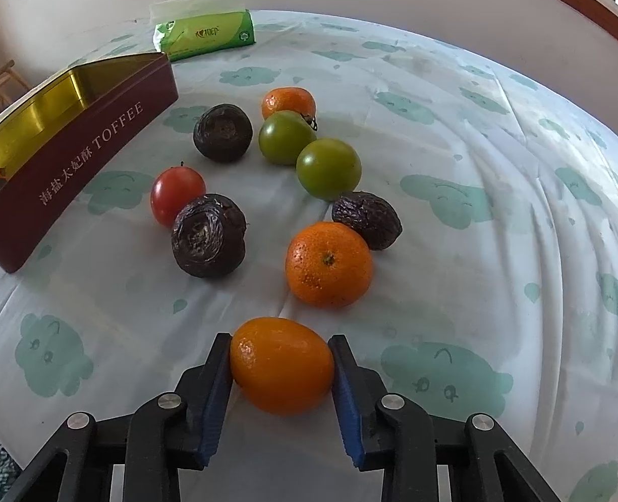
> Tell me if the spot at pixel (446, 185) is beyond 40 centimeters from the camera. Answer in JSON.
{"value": false}
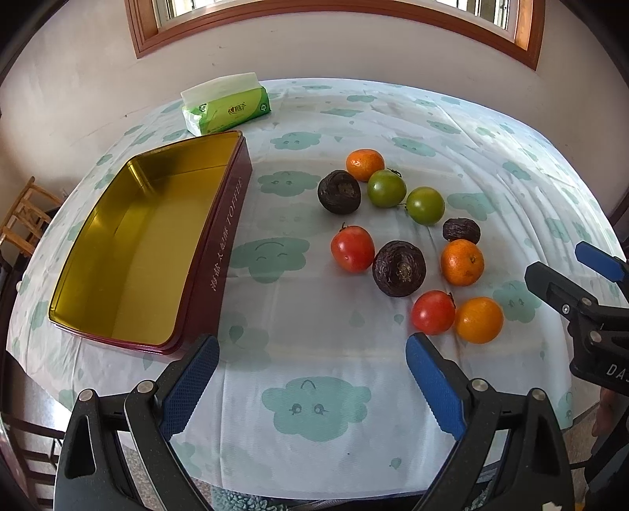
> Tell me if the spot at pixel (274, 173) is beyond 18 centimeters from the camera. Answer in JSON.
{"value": true}
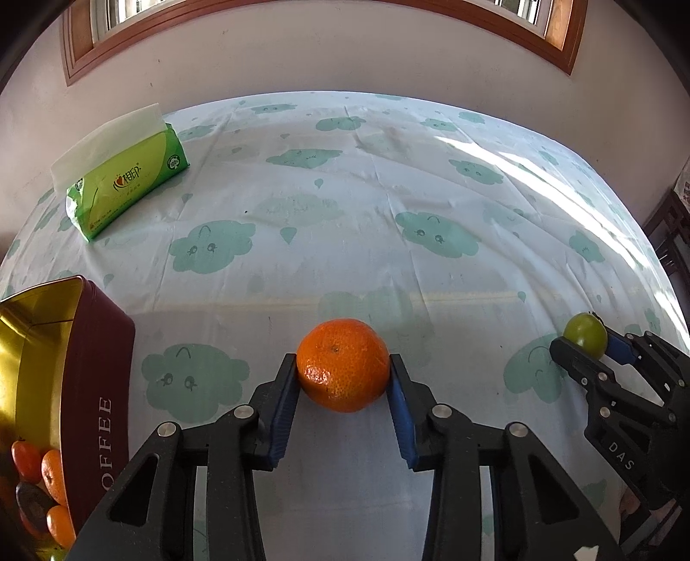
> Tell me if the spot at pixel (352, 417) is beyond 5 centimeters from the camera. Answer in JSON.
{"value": true}
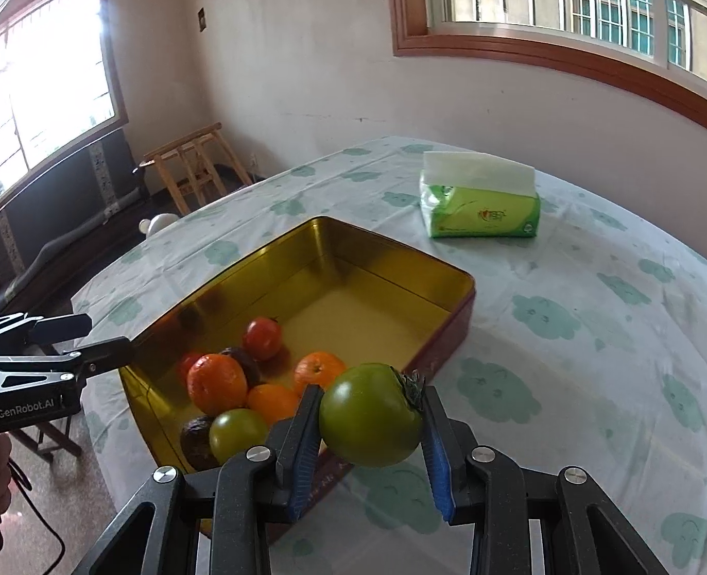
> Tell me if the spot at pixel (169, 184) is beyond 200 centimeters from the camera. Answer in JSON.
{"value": false}
